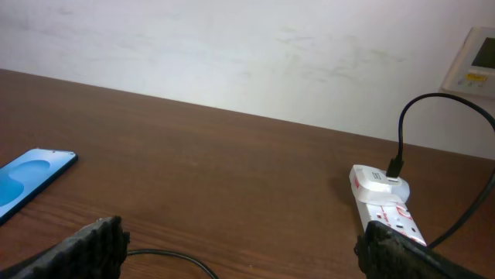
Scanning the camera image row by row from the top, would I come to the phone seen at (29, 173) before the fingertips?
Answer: Yes.
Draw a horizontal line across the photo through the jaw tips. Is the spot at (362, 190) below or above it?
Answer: The spot at (362, 190) appears above the jaw tips in the photo.
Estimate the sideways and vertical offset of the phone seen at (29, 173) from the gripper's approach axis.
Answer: It's 29.7 cm to the left and 11.3 cm down.
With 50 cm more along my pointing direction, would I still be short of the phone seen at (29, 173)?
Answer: no
